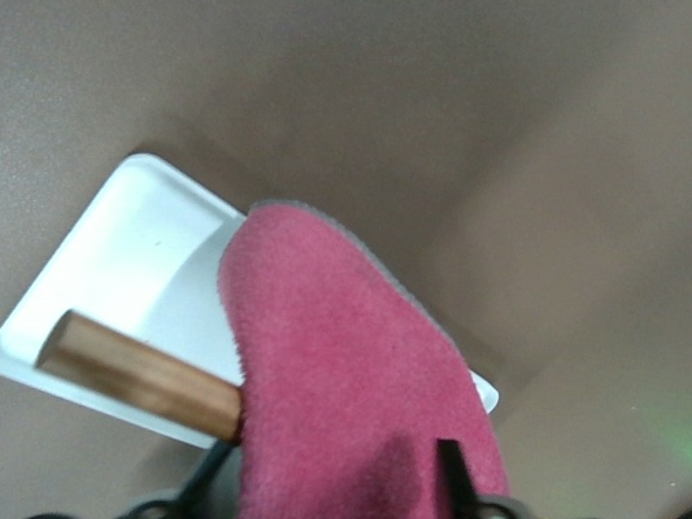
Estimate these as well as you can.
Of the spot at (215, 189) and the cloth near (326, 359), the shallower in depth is the cloth near (326, 359).
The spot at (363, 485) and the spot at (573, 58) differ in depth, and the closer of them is the spot at (363, 485).
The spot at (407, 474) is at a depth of 15.9 cm.
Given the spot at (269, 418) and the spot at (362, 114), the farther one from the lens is the spot at (362, 114).
